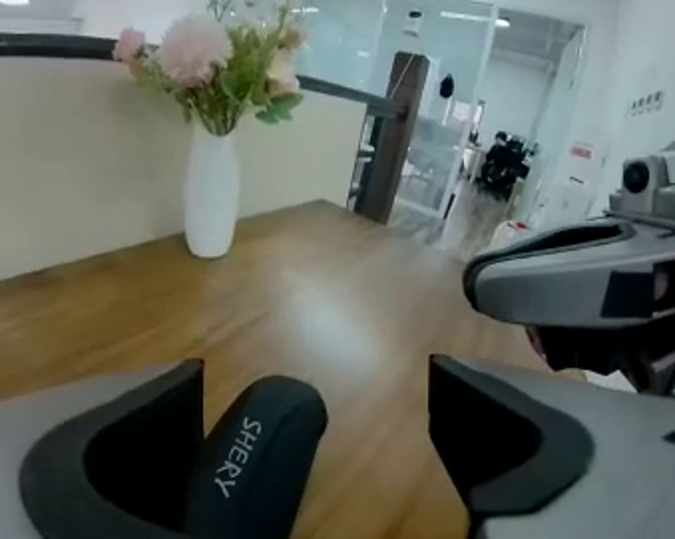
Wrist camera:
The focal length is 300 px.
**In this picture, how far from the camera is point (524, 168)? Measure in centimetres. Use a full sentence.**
Seen from the camera, point (524, 168) lies at a depth of 351.9 cm.

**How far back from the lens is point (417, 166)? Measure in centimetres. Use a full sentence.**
The distance from the camera to point (417, 166) is 322.4 cm.

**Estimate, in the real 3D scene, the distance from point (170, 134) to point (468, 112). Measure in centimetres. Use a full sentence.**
Measured point to point, point (170, 134) and point (468, 112) are 321.1 cm apart.

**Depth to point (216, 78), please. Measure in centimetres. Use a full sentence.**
The estimated depth of point (216, 78) from the camera is 24.9 cm.

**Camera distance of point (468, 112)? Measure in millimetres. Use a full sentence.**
Point (468, 112) appears at a camera distance of 2736 mm.

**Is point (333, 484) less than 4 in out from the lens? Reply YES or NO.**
NO

